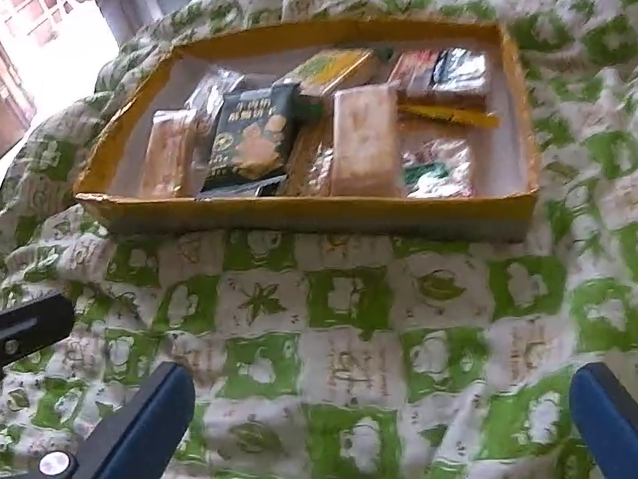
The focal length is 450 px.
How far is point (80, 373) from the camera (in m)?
0.224
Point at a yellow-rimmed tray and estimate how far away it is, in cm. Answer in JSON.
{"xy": [314, 211], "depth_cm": 22.6}
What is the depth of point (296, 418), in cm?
19.2
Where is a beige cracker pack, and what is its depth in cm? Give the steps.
Position in the image: (363, 142)
Edges: (333, 141), (399, 141)
Apparent size = 399 - 333 = 66 px
Actual size ≈ 3.8 cm
Distance = focal length · actual size / apparent size = 450 · 3.8 / 66 = 25.9 cm
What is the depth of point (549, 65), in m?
0.323
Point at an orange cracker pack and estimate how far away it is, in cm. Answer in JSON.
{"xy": [169, 149], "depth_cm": 28.4}
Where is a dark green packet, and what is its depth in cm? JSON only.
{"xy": [249, 138], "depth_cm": 24.8}
